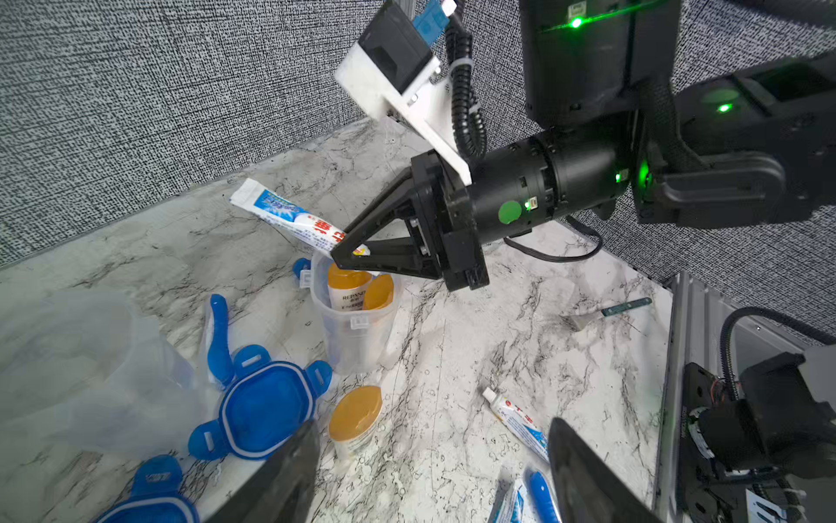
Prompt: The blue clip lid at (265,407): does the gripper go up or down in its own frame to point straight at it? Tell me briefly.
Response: It's down in the gripper's frame.

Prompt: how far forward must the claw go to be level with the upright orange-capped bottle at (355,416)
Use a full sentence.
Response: The fingertips would draw level with the upright orange-capped bottle at (355,416) after a forward move of 7.2 cm.

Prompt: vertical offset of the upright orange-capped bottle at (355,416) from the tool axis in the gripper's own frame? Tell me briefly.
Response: It's 8.7 cm down in the gripper's frame.

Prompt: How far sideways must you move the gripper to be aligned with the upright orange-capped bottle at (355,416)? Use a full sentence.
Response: Seen from the wrist camera, the upright orange-capped bottle at (355,416) is offset from the fingertips by 4.9 cm left.

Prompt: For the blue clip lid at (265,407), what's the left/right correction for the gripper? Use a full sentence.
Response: Compared with the fingertips, the blue clip lid at (265,407) sits off to the side by 16.0 cm left.

